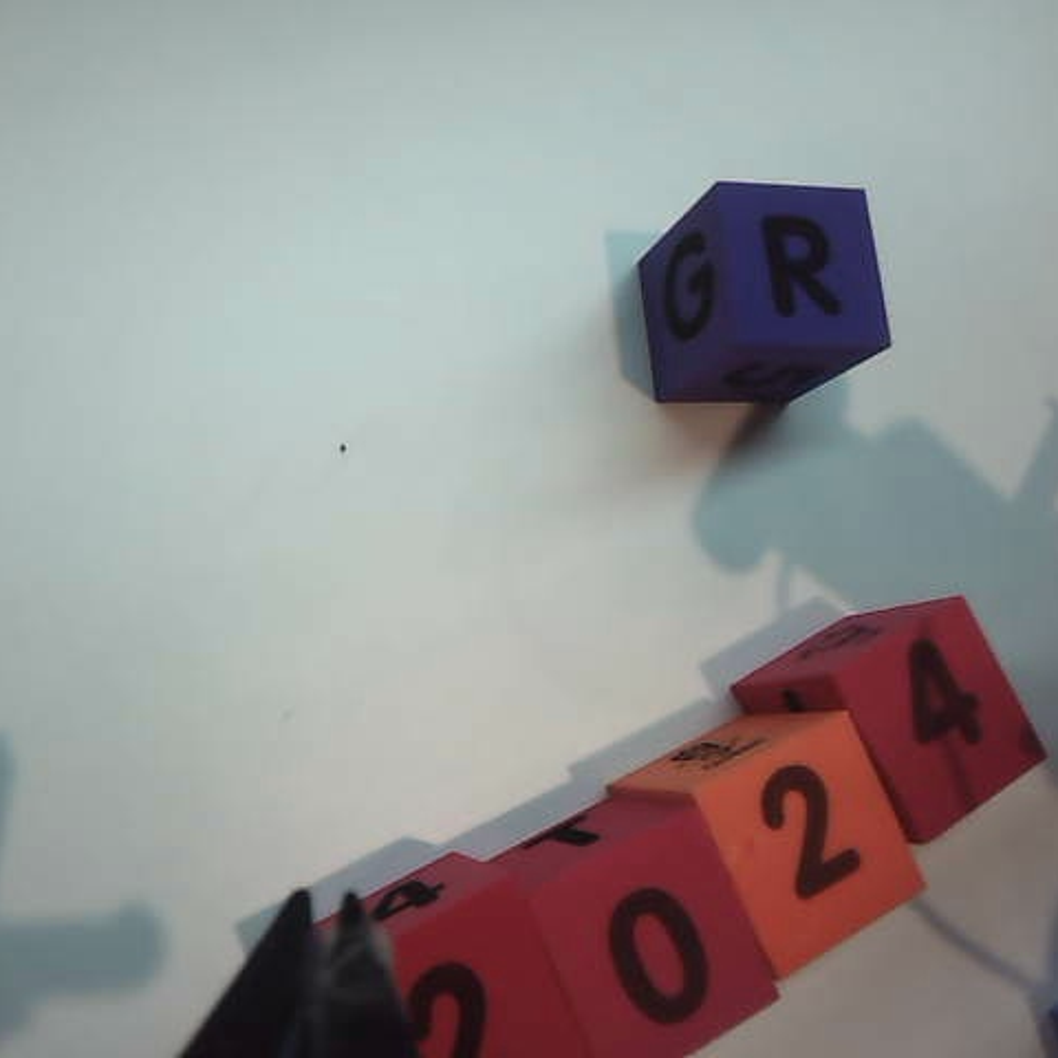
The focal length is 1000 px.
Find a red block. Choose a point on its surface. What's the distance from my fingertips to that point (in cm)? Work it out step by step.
Where the fingertips would meet: at (322, 932), depth ≈ 9.5 cm
Red block: at (649, 935), depth ≈ 24.1 cm
Forward = object depth - fingertip depth = 24.1 - 9.5 = 14.6 cm
Right of the fingertips ≈ 6.4 cm
Down from the fingertips ≈ 5.9 cm
Distance = sqrt(forward^2 + right^2 + down^2) = sqrt(14.6^2 + 6.4^2 + 5.9^2) = 17.0 cm
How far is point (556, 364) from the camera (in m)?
0.321
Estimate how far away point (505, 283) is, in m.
0.322
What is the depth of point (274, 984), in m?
0.082
